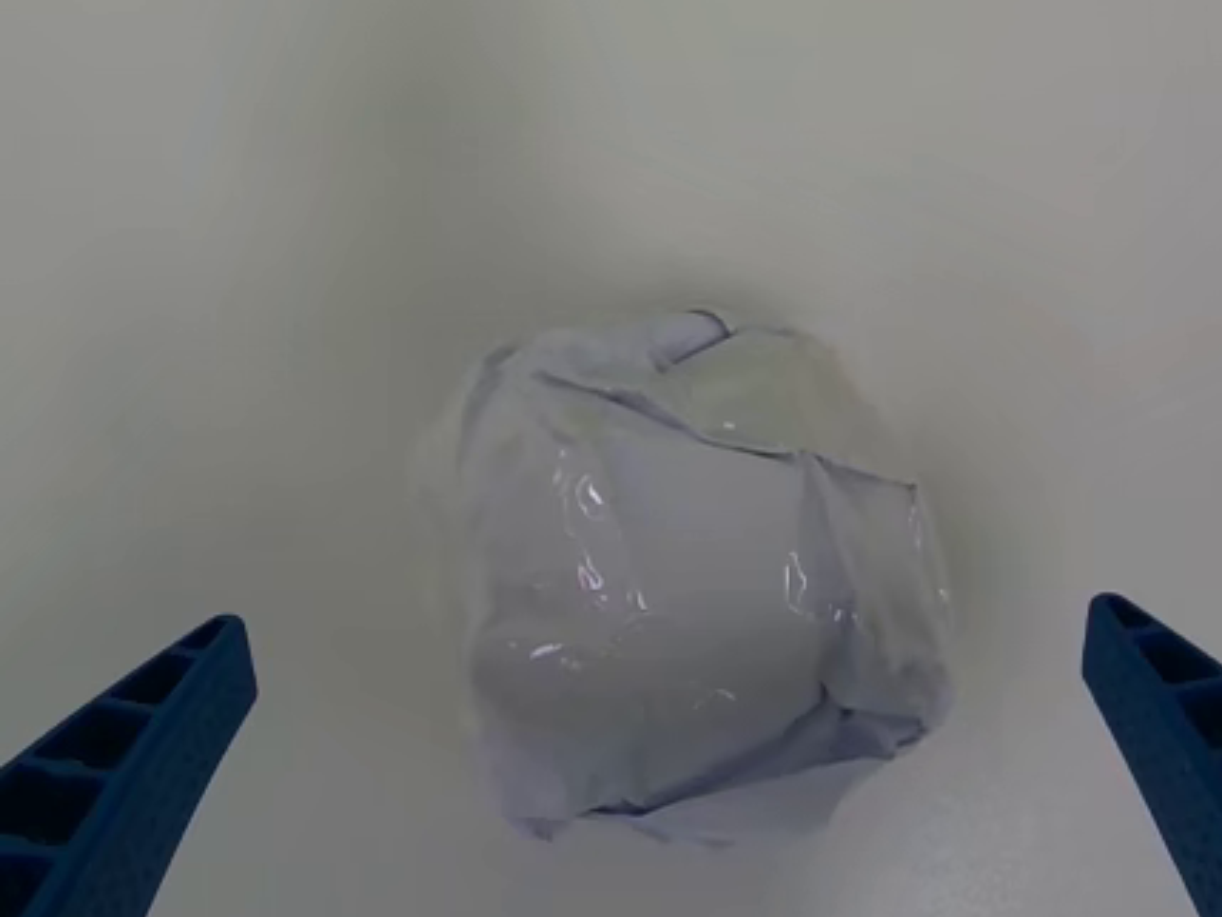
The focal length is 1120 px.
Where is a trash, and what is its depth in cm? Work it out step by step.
Pixel: (699, 573)
Edge pixels: (639, 326), (750, 835)
Size in the image = √((750 − 639)² + (835 − 326)²) = 521 px
Physical size ≈ 6.7 cm
Distance = focal length × physical size ÷ size in the image = 1120 × 6.7 ÷ 521 = 14.4 cm
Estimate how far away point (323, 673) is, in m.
0.174
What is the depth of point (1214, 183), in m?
0.213
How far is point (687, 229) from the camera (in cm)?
20.1
